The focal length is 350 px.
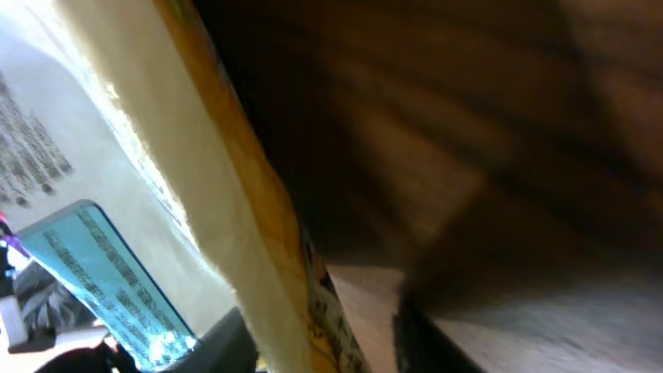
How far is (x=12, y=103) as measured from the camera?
0.077 m

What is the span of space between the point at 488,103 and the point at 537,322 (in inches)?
1.80

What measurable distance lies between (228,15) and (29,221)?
69mm

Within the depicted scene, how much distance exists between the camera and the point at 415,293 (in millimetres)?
91

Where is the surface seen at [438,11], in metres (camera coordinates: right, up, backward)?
(0.015, 0.024, -0.048)

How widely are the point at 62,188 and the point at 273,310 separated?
61 mm

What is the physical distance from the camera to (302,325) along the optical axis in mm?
72

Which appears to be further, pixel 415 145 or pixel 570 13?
pixel 415 145

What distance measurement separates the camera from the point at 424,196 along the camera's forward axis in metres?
0.070

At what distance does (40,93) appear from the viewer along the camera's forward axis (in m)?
0.077

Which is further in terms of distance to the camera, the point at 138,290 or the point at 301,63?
the point at 138,290

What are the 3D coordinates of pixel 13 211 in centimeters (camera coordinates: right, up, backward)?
(-7.7, -0.6, -8.3)

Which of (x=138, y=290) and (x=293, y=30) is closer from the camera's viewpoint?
(x=293, y=30)

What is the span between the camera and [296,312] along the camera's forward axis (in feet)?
0.233

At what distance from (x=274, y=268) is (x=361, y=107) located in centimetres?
3.5

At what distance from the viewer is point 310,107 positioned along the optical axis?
77 mm

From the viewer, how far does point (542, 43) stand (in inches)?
1.67
